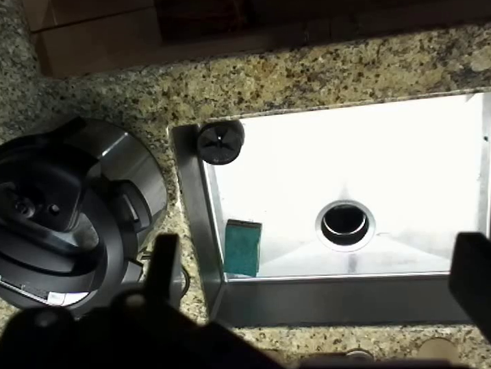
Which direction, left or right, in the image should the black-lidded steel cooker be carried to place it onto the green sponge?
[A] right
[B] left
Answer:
A
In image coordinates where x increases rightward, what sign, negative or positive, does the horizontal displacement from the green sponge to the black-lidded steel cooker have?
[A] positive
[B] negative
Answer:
B
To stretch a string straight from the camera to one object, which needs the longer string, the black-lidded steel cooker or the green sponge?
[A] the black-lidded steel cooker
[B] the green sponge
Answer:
B
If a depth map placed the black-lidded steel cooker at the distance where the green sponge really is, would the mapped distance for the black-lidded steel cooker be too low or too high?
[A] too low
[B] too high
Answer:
B
